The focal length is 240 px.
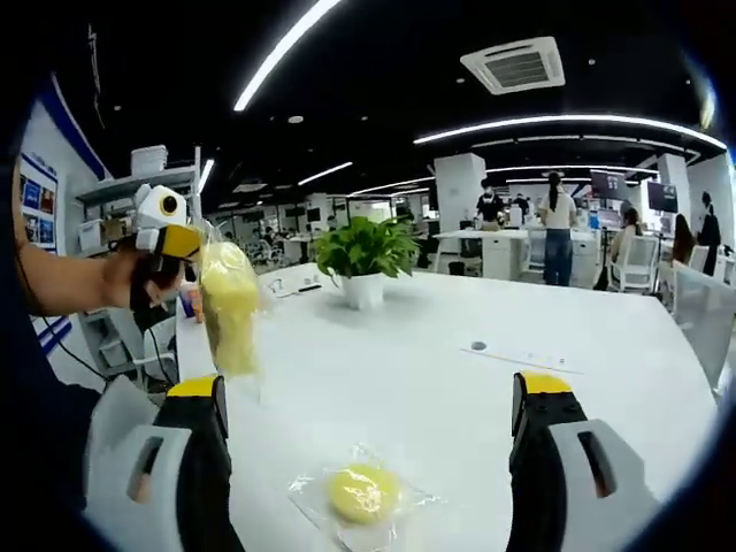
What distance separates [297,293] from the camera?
1123mm

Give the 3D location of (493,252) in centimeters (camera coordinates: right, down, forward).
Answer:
(163.6, -25.0, 289.7)

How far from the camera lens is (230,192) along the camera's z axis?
5035mm

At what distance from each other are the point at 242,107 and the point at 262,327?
2.778 meters

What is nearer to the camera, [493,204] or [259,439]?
[259,439]

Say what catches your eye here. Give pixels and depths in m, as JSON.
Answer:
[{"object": "bagged yellow block", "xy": [230, 305], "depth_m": 0.133}, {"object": "white table", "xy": [460, 380], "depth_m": 0.413}]

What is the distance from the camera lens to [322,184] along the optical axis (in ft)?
18.808

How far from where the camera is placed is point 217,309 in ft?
0.426

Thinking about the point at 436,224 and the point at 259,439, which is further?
the point at 436,224

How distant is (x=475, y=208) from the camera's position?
197.91 inches

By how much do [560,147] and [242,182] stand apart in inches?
297.14

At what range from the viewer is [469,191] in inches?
199.04

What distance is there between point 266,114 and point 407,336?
347.0cm

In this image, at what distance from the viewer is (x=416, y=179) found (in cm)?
570.7

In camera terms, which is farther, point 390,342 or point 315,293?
point 315,293

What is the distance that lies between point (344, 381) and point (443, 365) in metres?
0.211

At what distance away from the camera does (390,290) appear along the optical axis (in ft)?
3.391

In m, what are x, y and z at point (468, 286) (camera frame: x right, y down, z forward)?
(0.412, 0.065, 0.951)
